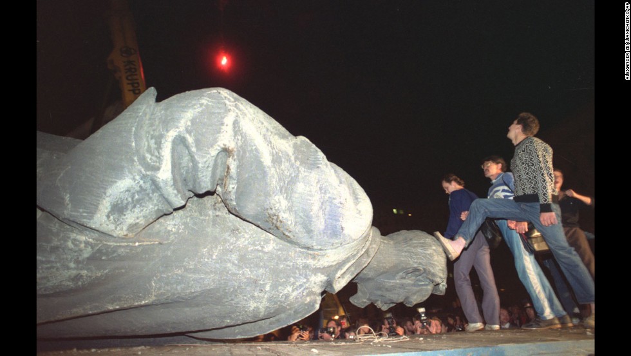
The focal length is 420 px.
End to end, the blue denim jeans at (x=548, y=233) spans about 113 centimeters.
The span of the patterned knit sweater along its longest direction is 60 centimeters.
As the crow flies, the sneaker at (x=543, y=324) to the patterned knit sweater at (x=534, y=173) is 129 centimeters.
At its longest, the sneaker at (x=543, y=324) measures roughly 33 centimeters.
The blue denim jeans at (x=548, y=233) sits 332 centimeters from the camera.
